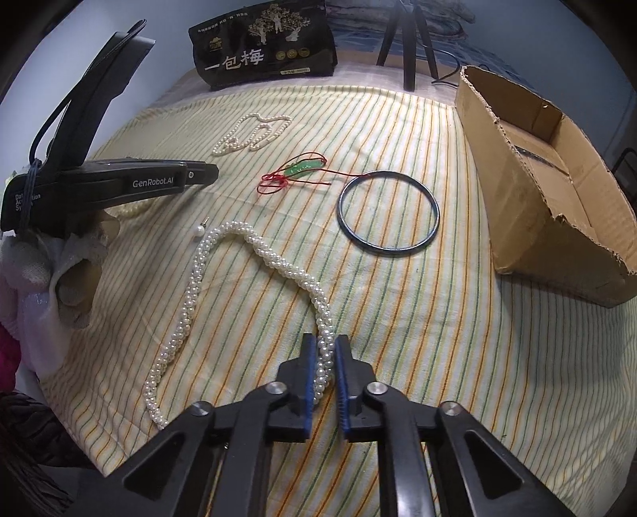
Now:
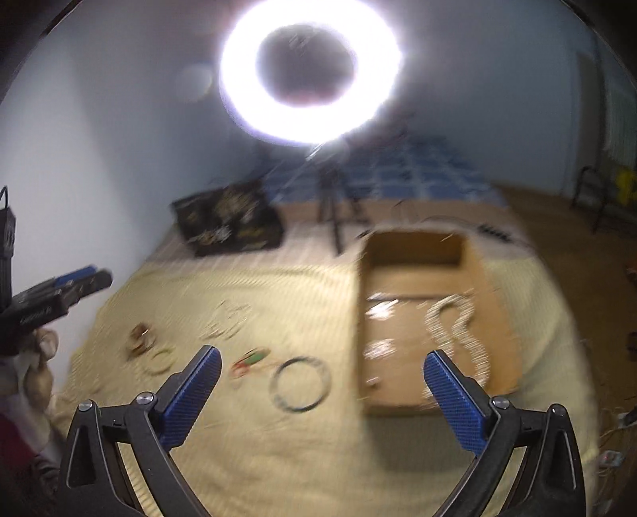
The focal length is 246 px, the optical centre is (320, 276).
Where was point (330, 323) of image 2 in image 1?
[421, 142]
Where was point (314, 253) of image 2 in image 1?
[380, 82]
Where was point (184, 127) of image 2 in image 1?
out of view
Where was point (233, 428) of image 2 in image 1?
[250, 289]
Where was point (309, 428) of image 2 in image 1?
[411, 290]
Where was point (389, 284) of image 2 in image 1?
hidden
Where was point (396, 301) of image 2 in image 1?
hidden
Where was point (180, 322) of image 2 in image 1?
[180, 146]
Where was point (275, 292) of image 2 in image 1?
[331, 104]
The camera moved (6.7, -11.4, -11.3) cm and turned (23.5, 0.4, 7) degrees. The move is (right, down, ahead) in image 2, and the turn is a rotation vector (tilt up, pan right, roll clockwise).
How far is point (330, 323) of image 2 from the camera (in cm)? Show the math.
Match in image 1: (421, 142)
Lens distortion: too large to triangulate
Estimated depth ≈ 33.7 cm
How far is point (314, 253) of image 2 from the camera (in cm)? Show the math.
Match in image 1: (380, 82)
Lens distortion: too large to triangulate
Estimated depth ≈ 46.8 cm
